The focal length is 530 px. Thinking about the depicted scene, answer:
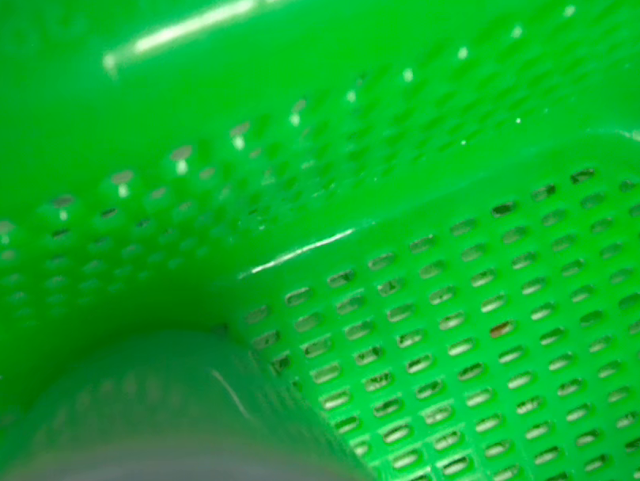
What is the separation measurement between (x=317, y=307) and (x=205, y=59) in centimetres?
9.6

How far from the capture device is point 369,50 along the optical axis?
6.1cm

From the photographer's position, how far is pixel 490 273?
14.9 centimetres

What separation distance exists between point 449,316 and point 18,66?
0.125 metres

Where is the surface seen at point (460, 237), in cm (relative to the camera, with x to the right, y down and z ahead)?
(3.3, -0.1, 14.7)

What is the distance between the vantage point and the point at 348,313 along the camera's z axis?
5.50 inches

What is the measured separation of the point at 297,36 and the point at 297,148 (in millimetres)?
28

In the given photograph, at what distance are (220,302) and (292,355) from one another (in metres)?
0.022

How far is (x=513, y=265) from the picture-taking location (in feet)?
0.494

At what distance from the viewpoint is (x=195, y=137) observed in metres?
0.058

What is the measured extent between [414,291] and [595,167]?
0.054m

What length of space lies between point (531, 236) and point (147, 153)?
119mm

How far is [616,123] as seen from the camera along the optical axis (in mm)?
153

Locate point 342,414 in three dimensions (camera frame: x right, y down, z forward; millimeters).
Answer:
(4, 41, 140)

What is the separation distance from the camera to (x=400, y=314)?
143 millimetres

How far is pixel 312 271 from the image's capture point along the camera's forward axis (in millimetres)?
136

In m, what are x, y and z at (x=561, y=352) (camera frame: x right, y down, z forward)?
(0.058, 0.026, 0.155)

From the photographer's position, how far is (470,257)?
0.148m
